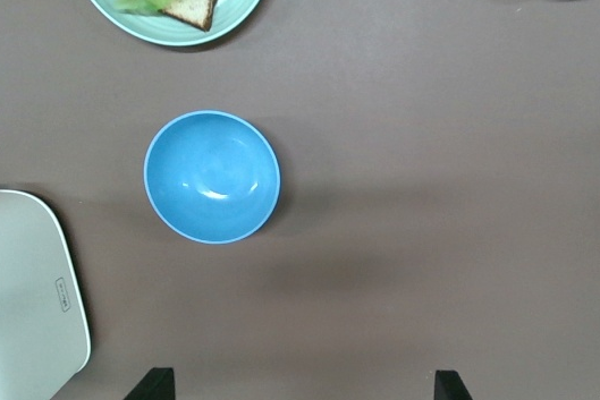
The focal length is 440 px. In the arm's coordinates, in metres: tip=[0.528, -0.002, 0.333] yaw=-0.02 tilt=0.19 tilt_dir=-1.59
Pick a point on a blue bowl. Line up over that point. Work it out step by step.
Blue bowl: pixel (211, 166)
Where the gripper would land: (325, 185)
Offset right in the image ~ -0.121 m
Offset up in the image ~ 0.028 m
Image right, in the arm's axes = (cos(yaw), sin(yaw)) = (cos(-0.02), sin(-0.02)) = (1.000, -0.020)
Image up, in the arm's axes = (-sin(yaw), cos(yaw)) = (0.020, 1.000)
Move = offset right * image right + offset up * image up = -0.121 * (1.000, -0.020) + 0.028 * (0.020, 1.000) = (-0.120, 0.030) m
Target = tip + move = (0.528, -0.002) + (-0.120, 0.030) = (0.408, 0.028) m
Length of the move = sqrt((-0.120)**2 + 0.030**2) = 0.124 m
Lined up before the move (within 0.02 m)? 0.124 >= 0.02, so no
